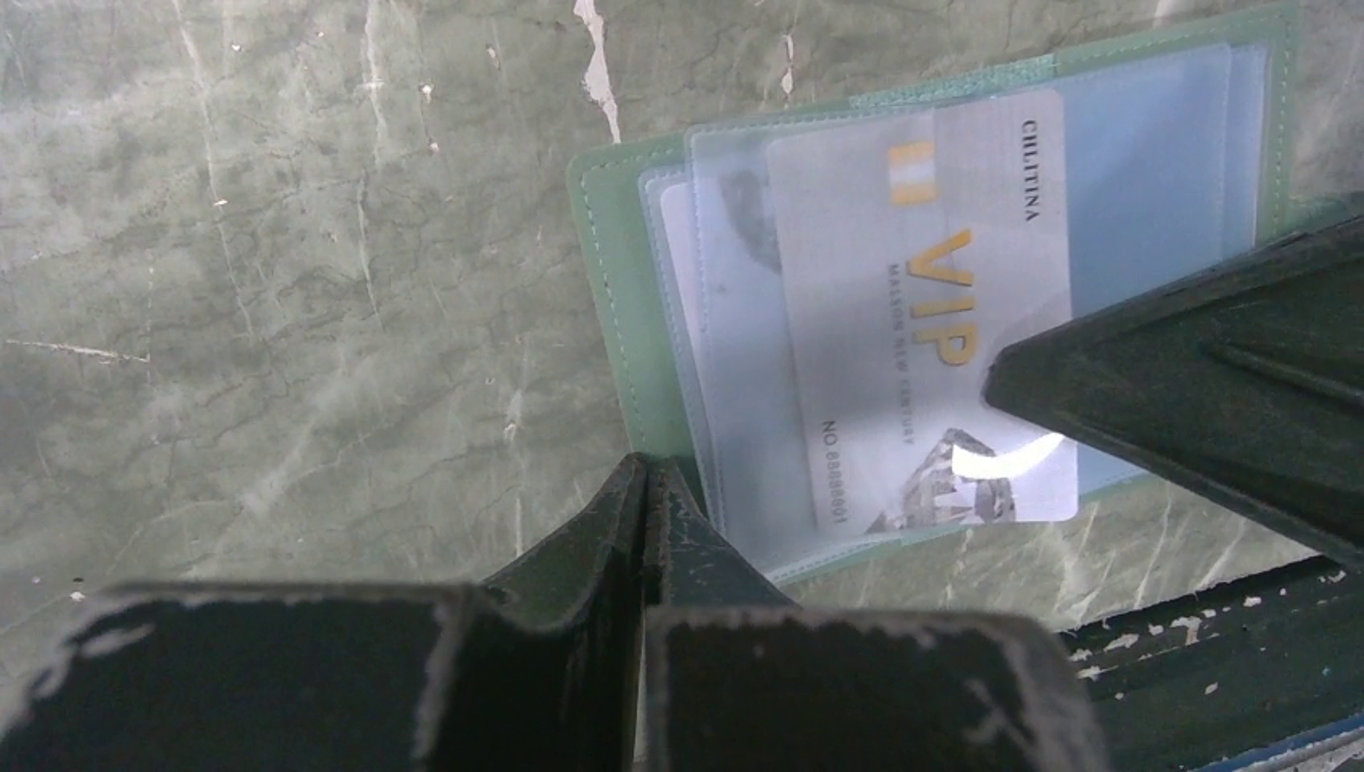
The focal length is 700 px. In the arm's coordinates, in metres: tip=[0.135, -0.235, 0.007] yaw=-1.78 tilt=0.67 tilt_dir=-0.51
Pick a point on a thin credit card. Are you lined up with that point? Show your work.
Thin credit card: at (920, 193)
Where the gripper would land, going straight down: (648, 465)
Offset right in the picture ≈ 0.051 m
Offset up in the picture ≈ 0.059 m
Picture right, in the arm's axes = (cos(yaw), sin(yaw)) = (cos(-1.78), sin(-1.78)) = (-0.208, -0.978)
Picture up, in the arm's axes = (-sin(yaw), cos(yaw)) = (0.978, -0.208)
Move = offset right × picture right + offset up × picture up = 0.051 × (-0.208, -0.978) + 0.059 × (0.978, -0.208) = (0.047, -0.062) m
Goal = tip + move = (0.135, -0.235) + (0.047, -0.062) = (0.182, -0.297) m
Distance to move = √(0.047² + (-0.062)²) = 0.078 m
Lined up (within 0.02 m)? 0.078 ≥ 0.02, so no
